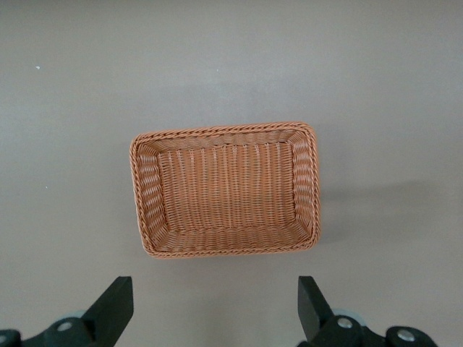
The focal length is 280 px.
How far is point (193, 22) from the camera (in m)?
0.535
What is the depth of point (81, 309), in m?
0.619
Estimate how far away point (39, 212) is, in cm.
59.4
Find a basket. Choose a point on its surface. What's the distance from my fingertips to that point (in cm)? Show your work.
Where the fingertips would meet: pixel (216, 282), depth ≈ 16.4 cm
Basket: pixel (219, 189), depth ≈ 58.1 cm
Forward = object depth − fingertip depth = 58.1 − 16.4 = 41.7 cm
Right of the fingertips ≈ -1.9 cm
Down from the fingertips ≈ -3.5 cm
Distance = √(forward² + right² + down²) = √(41.7² + (-1.9)² + (-3.5)²) = 41.9 cm
